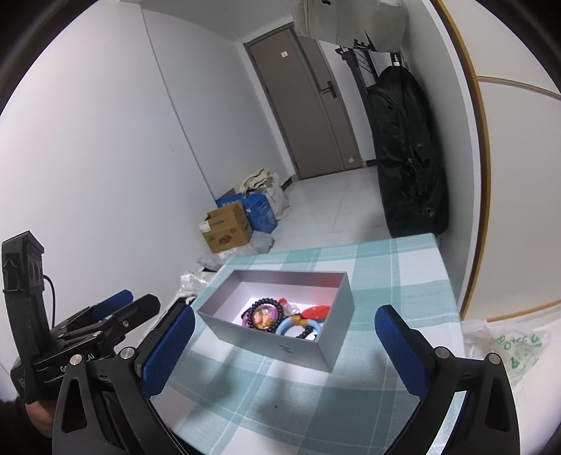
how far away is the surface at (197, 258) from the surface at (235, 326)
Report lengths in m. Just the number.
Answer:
1.18
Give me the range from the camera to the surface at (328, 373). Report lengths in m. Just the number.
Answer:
0.19
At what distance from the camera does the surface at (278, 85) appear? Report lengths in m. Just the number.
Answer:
2.03
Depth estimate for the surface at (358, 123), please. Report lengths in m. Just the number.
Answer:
2.02
